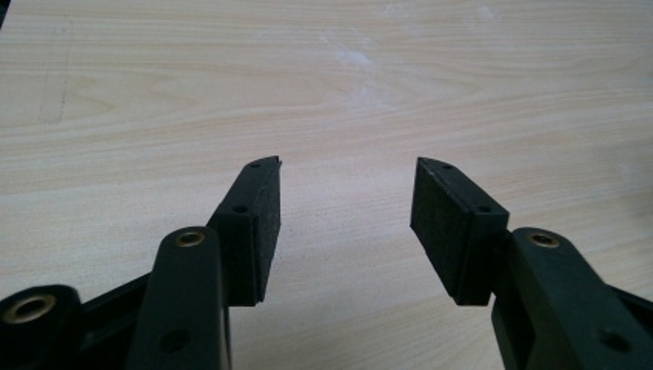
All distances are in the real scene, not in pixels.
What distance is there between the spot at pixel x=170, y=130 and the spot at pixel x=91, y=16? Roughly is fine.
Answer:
109 mm
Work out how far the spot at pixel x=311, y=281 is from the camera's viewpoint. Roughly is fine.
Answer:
About 147 mm.
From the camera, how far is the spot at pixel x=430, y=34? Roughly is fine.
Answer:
Approximately 277 mm.
